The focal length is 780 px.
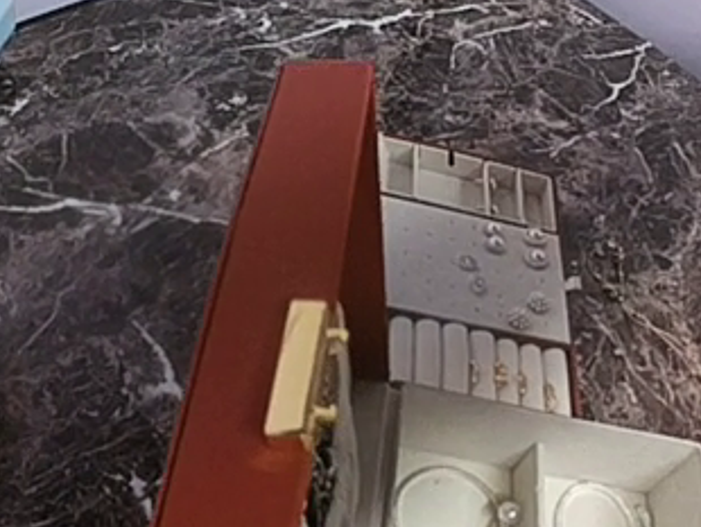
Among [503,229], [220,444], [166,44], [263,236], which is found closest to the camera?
[220,444]

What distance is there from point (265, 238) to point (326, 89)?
60 mm

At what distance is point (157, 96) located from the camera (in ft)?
1.76

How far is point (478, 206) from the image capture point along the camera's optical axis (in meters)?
0.50

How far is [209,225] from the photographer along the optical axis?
470 mm

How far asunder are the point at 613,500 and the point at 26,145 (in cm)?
42.5

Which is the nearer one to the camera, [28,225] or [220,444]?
[220,444]

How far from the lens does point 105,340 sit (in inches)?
15.81

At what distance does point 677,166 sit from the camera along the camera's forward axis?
62.6cm

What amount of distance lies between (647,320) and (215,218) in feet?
0.96

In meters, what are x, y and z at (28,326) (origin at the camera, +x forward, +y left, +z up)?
(0.396, 0.175, -0.033)

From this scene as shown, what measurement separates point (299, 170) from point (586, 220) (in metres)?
0.40

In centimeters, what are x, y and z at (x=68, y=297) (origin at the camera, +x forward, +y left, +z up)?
(41.5, 15.7, -1.8)

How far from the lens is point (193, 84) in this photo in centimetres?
55.4

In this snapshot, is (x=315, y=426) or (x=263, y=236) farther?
(x=263, y=236)

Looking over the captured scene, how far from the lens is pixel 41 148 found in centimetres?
48.3

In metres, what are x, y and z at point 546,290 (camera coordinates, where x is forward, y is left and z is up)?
(0.465, -0.119, -0.016)

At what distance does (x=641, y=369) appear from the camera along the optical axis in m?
0.47

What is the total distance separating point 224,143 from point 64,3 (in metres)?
0.23

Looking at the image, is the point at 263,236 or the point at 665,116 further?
the point at 665,116

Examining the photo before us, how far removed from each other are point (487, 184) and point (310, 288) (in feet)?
1.23

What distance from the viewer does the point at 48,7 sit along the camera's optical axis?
0.60 m

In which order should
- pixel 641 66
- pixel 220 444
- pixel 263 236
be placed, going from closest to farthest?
pixel 220 444
pixel 263 236
pixel 641 66
